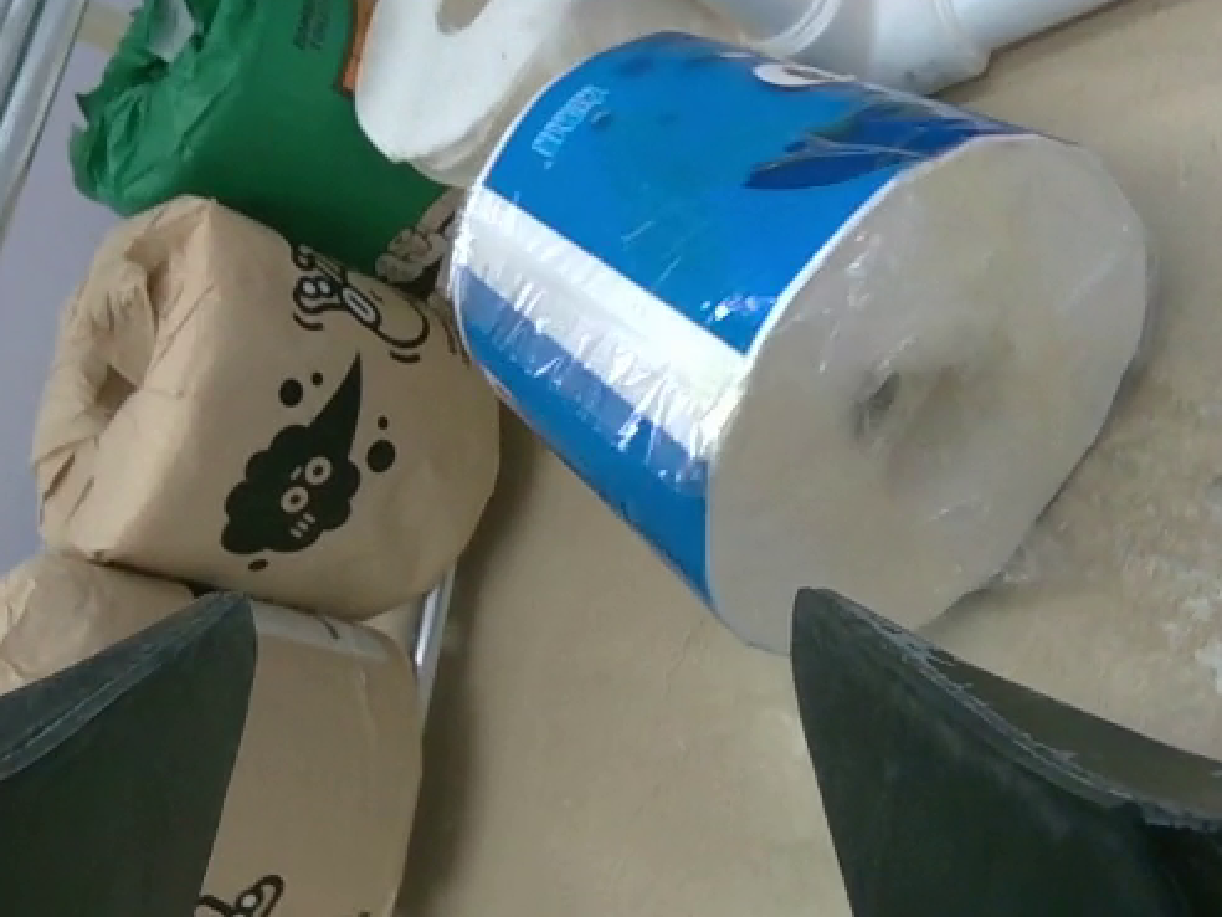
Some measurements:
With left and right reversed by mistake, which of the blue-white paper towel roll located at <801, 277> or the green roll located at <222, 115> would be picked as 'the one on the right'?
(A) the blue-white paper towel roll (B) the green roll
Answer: B
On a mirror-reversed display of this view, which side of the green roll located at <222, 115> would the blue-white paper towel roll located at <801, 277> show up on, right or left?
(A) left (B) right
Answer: A
